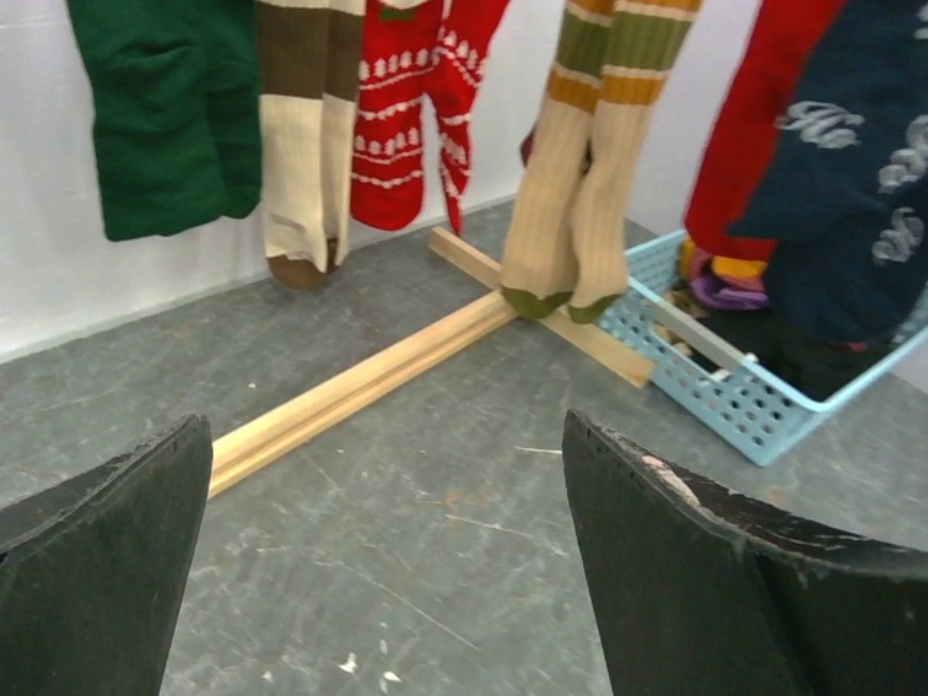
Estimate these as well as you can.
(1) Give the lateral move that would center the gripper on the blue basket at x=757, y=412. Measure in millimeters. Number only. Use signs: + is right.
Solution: 287
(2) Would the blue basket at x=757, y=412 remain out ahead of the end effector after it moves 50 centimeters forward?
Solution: no
